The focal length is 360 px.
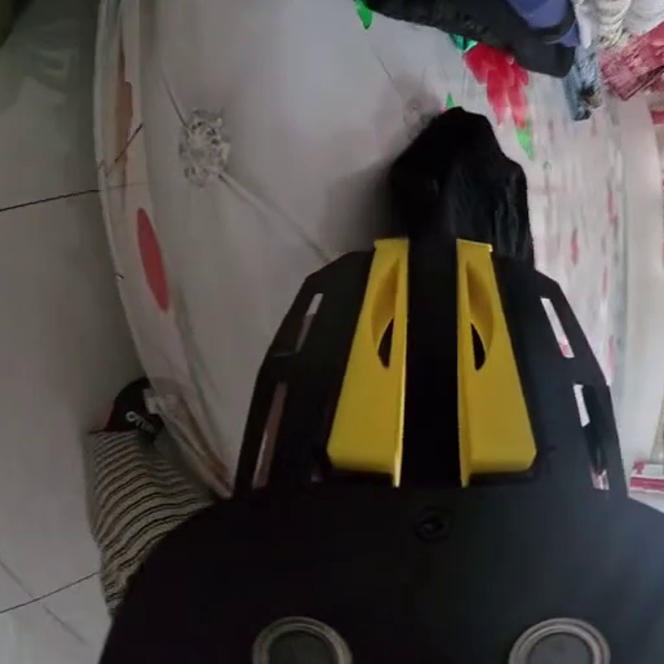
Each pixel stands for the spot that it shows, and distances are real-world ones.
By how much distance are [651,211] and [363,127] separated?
2.121 m

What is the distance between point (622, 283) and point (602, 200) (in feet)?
2.991

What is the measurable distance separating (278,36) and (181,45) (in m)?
0.054

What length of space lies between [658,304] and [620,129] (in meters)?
1.074

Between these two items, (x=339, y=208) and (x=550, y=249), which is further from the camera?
(x=550, y=249)

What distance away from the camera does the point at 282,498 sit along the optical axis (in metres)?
0.062

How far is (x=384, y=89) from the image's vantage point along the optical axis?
0.191 metres

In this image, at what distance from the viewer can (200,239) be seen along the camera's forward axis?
0.604ft

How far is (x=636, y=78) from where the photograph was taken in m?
1.014

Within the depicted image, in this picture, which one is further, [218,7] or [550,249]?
[550,249]

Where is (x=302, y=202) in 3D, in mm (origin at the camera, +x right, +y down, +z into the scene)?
(-16, -63, 176)

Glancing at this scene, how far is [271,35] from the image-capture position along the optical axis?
143 mm

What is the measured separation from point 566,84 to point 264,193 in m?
0.765

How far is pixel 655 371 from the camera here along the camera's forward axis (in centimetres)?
171.9

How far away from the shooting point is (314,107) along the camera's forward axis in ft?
0.544

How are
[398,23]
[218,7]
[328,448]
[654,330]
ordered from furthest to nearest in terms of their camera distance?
[654,330]
[398,23]
[218,7]
[328,448]

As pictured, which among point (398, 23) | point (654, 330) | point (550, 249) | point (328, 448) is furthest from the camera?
point (654, 330)

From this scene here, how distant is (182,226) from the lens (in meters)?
0.190

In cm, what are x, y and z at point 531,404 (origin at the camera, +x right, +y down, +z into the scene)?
(4.0, 1.7, 6.8)

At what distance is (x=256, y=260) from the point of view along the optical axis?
0.595ft

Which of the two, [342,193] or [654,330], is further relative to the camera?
[654,330]

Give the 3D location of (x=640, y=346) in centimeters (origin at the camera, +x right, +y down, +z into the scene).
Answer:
(187.3, 20.7, 174.0)
